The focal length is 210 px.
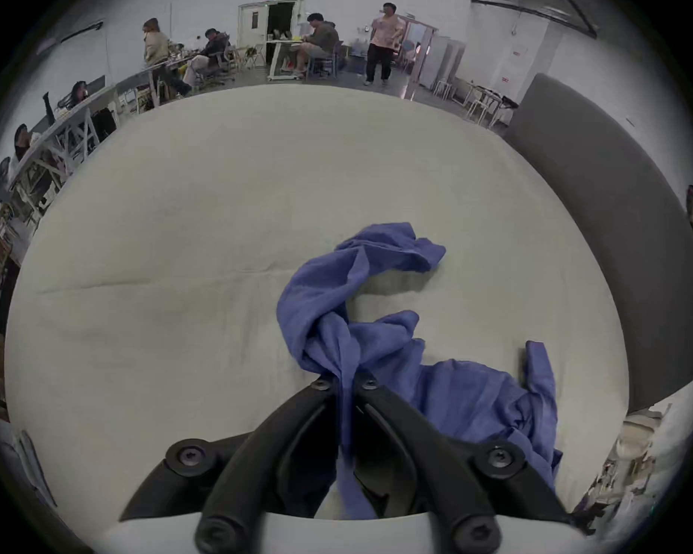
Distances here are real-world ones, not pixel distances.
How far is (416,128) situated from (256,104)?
1.600 ft

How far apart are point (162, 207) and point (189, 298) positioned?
17.2 cm

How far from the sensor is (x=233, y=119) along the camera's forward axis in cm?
39.5

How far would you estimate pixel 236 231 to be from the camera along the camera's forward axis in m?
0.237

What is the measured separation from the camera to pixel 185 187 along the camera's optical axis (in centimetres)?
25.6

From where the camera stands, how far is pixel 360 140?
0.392 meters

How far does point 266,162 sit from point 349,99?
0.533 metres

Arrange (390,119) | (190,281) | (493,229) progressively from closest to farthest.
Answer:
1. (190,281)
2. (493,229)
3. (390,119)

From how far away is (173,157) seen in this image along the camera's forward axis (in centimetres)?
29.5

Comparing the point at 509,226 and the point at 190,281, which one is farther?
the point at 509,226

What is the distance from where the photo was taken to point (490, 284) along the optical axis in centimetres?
26.6

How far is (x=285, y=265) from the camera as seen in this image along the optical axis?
0.758ft

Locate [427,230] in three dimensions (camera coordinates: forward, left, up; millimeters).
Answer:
(288, -117, 67)

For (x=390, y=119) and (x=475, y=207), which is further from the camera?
(x=390, y=119)

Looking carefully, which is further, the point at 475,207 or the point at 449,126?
the point at 449,126

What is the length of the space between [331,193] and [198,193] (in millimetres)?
206

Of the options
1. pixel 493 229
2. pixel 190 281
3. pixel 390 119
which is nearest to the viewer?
pixel 190 281

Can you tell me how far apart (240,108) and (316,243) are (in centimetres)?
57.3

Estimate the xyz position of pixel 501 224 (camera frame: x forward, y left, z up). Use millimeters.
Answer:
(342, -308, 105)

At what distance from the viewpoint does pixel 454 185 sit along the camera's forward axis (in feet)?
1.216

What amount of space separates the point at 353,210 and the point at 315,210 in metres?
0.051

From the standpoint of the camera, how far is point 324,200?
0.280 meters

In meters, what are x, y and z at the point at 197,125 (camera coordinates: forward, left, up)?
(0.373, 0.391, 0.400)
